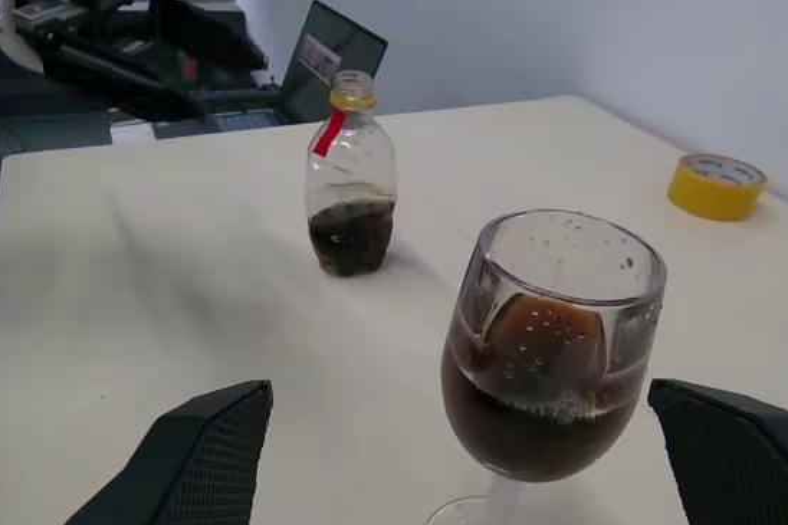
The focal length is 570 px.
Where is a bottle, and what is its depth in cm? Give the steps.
Position in the image: (350, 179)
Opposite edges: (351, 71), (351, 275)
Apparent span = 275 - 71 = 204 px
Real span: about 15.5 cm
Distance = focal length * real span / apparent span = 570 * 15.5 / 204 = 43.3 cm
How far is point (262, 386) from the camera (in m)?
0.096
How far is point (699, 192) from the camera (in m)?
0.608
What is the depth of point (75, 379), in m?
0.375
